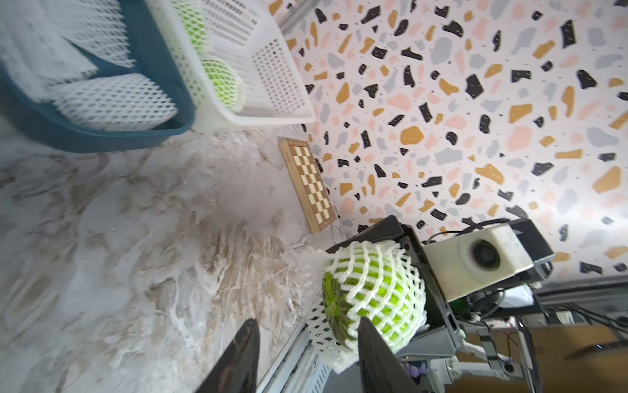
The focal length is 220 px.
[INFO] which farther the fruit at column 374, row 292 or the wooden chessboard at column 309, row 187: The wooden chessboard.
